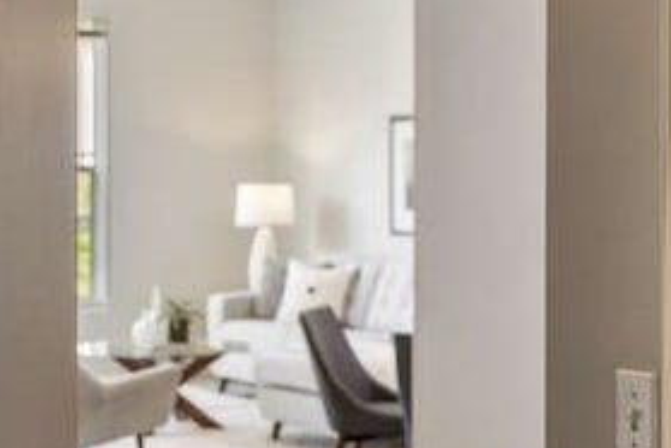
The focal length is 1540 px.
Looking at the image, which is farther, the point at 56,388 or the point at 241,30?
the point at 241,30

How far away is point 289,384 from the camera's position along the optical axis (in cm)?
805

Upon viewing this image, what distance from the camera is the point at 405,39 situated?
9.67 m

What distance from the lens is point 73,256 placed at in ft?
5.22

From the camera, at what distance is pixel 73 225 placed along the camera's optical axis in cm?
159

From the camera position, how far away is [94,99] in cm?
1029

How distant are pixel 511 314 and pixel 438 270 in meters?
0.32

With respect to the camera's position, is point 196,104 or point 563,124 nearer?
point 563,124

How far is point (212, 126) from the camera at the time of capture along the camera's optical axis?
1084cm

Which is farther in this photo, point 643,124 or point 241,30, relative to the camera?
point 241,30

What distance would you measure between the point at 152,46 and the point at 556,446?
29.3ft

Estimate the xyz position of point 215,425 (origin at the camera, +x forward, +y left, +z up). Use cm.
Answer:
(871, 67, -113)

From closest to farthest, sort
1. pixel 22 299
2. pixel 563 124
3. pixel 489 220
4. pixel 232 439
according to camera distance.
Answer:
pixel 22 299 → pixel 563 124 → pixel 489 220 → pixel 232 439

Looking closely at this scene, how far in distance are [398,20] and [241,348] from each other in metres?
2.32

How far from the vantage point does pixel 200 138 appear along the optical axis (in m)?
10.8

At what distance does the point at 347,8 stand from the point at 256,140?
132 centimetres

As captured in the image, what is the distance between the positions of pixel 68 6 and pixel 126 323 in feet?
29.5

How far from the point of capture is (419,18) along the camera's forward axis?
13.9ft

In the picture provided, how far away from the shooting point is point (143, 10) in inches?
411

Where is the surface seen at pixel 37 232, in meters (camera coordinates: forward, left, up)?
(1.52, 0.28, -0.01)

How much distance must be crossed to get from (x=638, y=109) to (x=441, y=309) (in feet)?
8.19

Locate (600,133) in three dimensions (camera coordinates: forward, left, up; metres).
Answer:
(1.74, -0.30, 0.10)

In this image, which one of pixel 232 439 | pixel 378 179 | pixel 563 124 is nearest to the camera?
pixel 563 124
